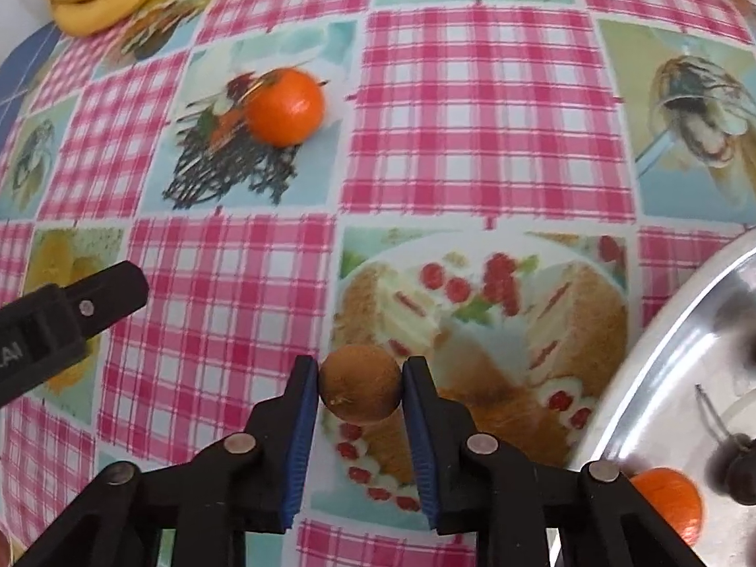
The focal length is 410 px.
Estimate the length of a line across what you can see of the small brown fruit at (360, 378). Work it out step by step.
Actual span ~ 2.4 cm
Edge pixels: (360, 344), (360, 425)
Span in the image = 425 - 344 = 81 px
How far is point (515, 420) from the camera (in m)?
0.126
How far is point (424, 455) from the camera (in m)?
0.080
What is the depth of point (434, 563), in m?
0.116
